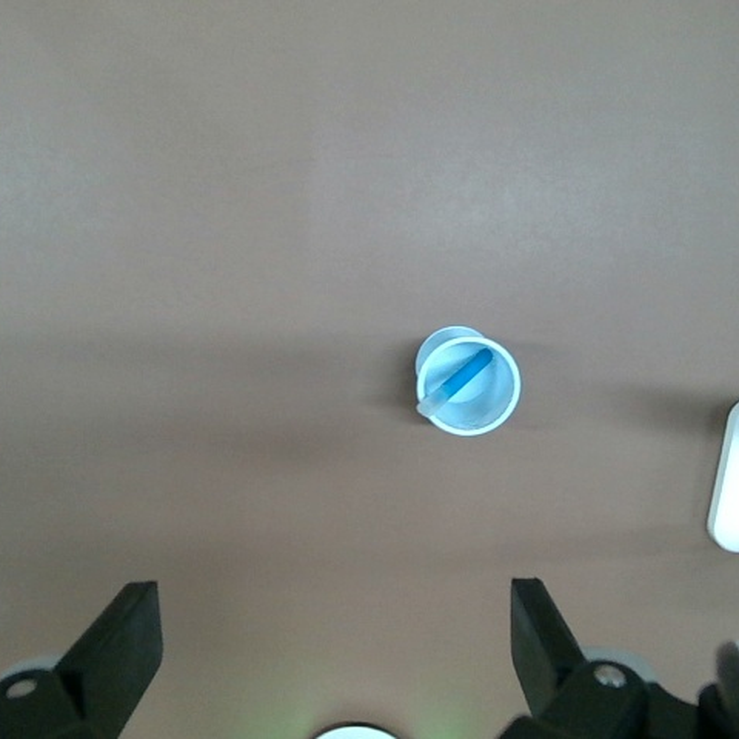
the blue marker seen at column 438, row 399 from gripper fingertips - 41.3 cm
